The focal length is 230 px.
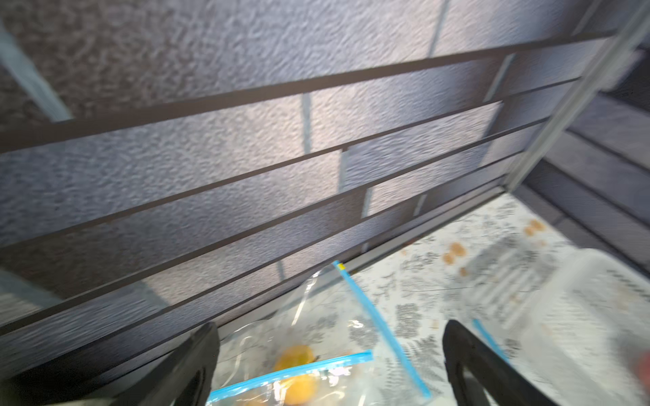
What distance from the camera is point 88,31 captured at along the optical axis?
13.8 cm

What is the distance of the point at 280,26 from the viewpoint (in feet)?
0.610

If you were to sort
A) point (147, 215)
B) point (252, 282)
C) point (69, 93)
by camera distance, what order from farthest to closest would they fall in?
point (252, 282), point (147, 215), point (69, 93)

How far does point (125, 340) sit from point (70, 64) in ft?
1.176

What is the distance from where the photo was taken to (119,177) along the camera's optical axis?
0.195 meters

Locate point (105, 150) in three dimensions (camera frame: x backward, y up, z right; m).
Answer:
(-0.179, 0.038, -0.175)

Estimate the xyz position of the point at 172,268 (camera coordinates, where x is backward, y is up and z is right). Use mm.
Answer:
(-291, -80, -199)

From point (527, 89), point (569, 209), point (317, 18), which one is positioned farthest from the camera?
point (569, 209)

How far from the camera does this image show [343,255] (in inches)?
20.60

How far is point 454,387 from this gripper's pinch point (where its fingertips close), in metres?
0.051

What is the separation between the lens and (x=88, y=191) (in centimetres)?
19.0

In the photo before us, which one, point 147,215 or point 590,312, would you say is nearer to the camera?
point 147,215

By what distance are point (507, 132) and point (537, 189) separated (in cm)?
28.7

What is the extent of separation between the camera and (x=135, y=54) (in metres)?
0.153

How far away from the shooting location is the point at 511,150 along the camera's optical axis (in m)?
0.619

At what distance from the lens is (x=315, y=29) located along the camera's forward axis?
0.660 ft

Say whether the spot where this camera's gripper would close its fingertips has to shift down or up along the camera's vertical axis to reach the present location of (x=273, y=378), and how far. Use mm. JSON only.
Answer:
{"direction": "down", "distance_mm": 178}

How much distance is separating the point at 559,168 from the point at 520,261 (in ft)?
0.985

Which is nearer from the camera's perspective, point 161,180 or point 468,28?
point 161,180

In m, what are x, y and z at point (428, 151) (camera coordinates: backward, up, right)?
(-0.422, 0.086, 0.185)

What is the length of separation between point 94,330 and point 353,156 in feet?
1.313

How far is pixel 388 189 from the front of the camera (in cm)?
43.8

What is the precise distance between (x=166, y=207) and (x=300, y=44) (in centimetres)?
20.0

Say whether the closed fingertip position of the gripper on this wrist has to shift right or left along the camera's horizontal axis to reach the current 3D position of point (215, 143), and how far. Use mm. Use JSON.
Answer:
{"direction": "left", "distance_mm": 109}

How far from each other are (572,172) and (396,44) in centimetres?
68.5

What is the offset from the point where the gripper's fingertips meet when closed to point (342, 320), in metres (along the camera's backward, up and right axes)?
(-0.346, -0.164, 0.027)

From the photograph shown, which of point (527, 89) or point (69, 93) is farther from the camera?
point (527, 89)
